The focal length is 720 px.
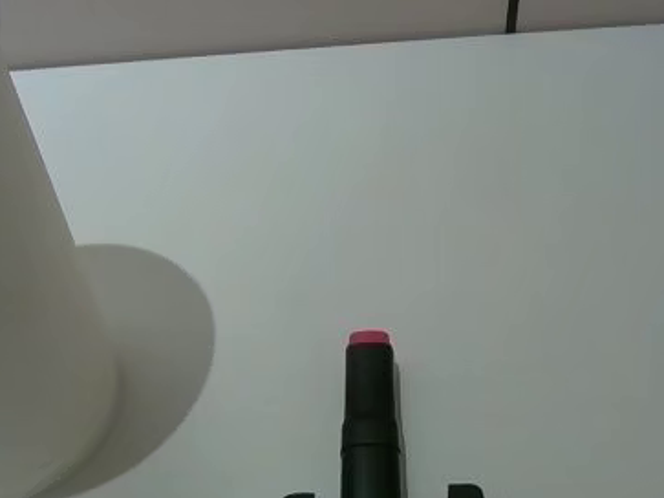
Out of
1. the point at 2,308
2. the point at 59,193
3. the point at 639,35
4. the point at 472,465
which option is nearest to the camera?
the point at 2,308

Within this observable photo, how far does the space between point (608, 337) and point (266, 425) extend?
104 millimetres

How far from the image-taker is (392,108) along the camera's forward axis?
0.288 metres

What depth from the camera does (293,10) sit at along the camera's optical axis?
0.313 metres

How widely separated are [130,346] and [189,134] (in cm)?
9.8

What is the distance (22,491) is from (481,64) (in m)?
0.230

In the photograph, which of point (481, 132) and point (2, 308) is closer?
point (2, 308)

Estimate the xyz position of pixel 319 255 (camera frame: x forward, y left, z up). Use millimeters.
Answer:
(243, 4, -3)

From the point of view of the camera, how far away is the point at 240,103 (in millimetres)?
297

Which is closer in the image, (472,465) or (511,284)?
(472,465)

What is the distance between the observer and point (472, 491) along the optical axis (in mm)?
167

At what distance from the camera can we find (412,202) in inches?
10.04

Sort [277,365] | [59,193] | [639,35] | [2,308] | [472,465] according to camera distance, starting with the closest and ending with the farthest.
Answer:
[2,308] → [472,465] → [277,365] → [59,193] → [639,35]

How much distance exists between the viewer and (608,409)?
19.4 centimetres

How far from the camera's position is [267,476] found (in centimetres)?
19.2

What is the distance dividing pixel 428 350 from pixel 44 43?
0.219 meters

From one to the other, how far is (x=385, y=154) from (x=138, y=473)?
143 mm

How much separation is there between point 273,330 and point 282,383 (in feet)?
0.066

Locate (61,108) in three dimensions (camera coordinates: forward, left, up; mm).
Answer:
(303, 110, 56)

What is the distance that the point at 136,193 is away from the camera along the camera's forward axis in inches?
10.67

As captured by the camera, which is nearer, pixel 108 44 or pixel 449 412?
pixel 449 412

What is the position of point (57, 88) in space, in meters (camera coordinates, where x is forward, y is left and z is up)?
(0.310, 0.114, 0.066)

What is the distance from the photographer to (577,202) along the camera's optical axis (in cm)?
24.7
